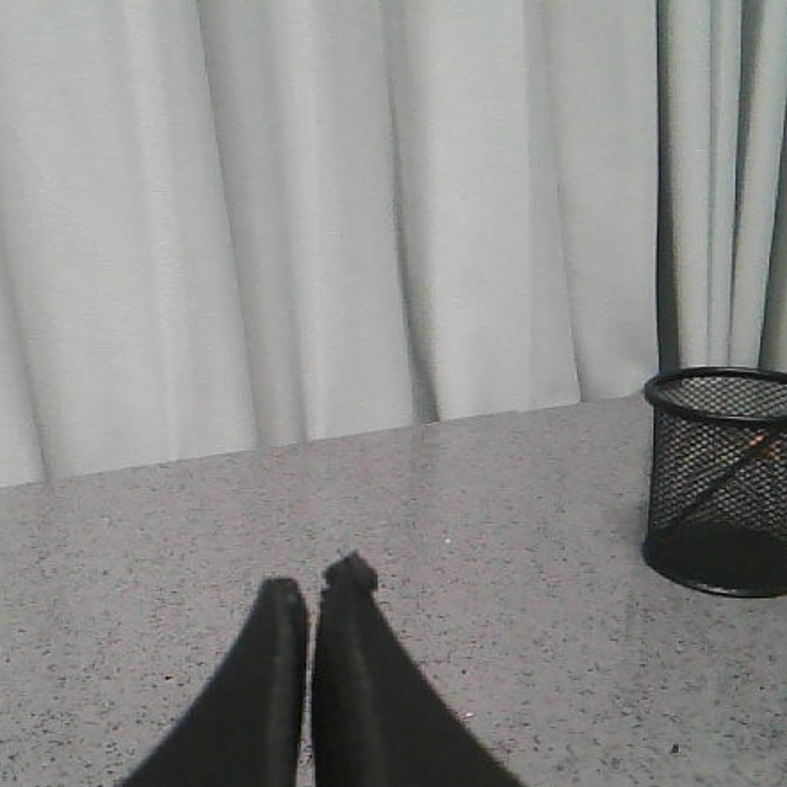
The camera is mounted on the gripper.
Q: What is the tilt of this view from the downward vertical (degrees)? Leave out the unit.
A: 72
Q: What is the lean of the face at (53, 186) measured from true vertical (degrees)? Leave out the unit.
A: 2
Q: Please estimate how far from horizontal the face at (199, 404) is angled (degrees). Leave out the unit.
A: 86
